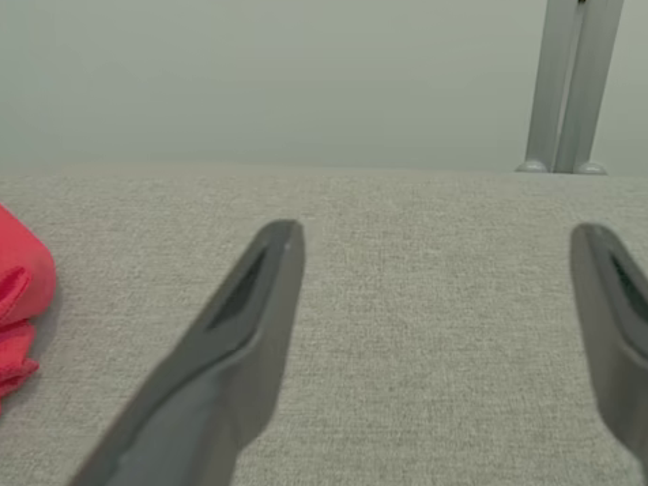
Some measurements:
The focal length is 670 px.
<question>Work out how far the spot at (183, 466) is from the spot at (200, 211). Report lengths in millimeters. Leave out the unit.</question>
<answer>323</answer>
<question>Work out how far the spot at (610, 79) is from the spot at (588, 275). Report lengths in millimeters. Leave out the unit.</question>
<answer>659</answer>
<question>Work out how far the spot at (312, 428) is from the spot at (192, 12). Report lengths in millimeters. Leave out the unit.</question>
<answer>537</answer>
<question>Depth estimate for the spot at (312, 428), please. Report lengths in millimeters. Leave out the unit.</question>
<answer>248</answer>
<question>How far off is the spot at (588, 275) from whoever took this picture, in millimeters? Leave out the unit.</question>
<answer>93</answer>
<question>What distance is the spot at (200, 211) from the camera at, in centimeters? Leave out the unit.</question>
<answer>38.7</answer>
